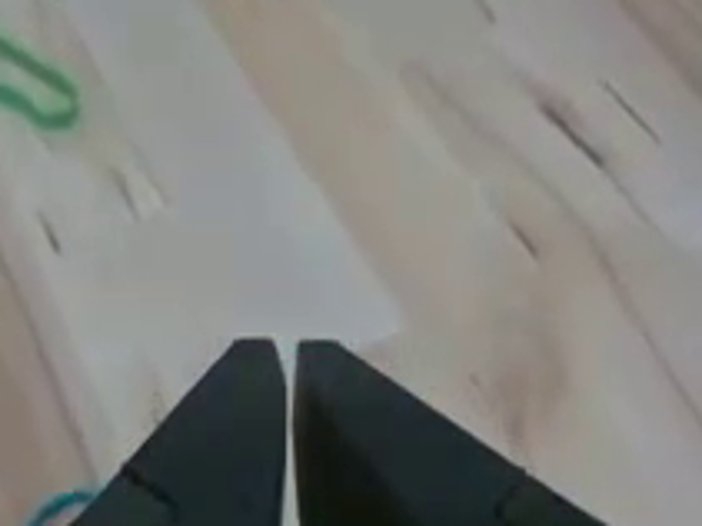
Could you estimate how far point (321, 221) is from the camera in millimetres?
332

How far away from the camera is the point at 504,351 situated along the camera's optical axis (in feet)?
1.022

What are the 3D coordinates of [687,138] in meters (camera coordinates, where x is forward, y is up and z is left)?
(0.352, 0.039, -0.102)

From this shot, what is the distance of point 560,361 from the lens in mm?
310

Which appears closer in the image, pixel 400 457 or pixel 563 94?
pixel 400 457

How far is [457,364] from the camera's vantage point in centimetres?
30.9

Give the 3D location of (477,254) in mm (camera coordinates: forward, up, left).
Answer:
(328, 3, -36)

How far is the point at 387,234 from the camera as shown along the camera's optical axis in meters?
0.330

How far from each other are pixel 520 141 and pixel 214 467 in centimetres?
28.5

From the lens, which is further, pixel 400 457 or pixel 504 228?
pixel 504 228

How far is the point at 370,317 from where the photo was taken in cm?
31.6

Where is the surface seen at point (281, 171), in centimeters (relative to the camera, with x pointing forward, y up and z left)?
(34.2, 2.9, 2.3)

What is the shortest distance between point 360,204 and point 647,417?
0.100 meters

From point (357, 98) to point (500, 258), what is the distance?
0.073 metres

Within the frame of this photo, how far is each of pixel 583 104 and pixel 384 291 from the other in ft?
0.313

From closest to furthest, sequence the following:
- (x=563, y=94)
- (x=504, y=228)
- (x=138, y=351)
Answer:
(x=138, y=351) < (x=504, y=228) < (x=563, y=94)

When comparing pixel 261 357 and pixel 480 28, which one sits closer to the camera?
pixel 261 357

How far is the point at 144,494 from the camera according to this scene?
0.072 meters

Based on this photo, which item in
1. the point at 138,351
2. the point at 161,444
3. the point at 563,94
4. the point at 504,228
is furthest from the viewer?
the point at 563,94

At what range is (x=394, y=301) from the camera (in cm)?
31.8

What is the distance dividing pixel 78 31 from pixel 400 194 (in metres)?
0.131

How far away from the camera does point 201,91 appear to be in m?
0.357

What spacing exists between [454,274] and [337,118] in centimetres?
6.7
